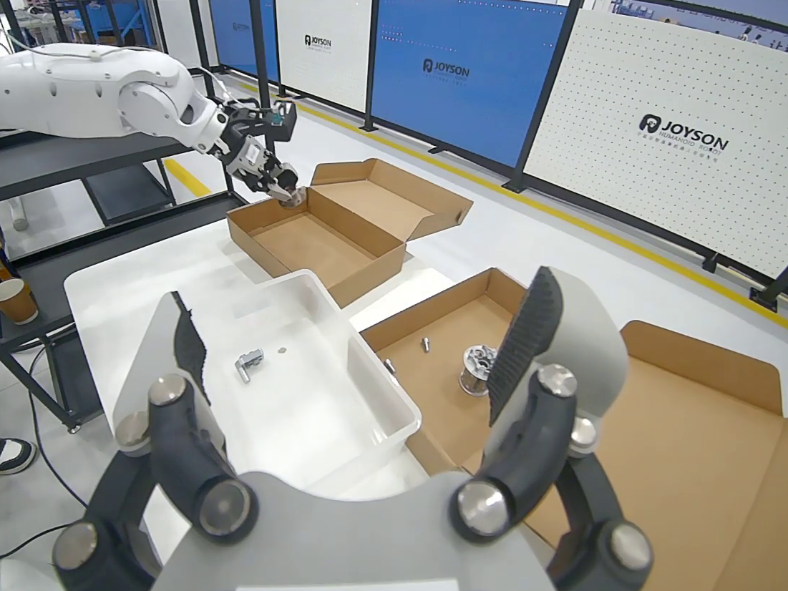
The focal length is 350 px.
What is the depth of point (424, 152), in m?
2.507
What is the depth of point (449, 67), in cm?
213.7
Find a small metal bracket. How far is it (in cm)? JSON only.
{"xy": [250, 364], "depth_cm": 49.9}
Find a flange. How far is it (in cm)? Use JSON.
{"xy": [290, 193], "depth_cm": 63.6}
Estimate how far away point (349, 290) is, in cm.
60.1
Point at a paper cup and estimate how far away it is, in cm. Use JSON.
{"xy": [16, 300], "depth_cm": 72.5}
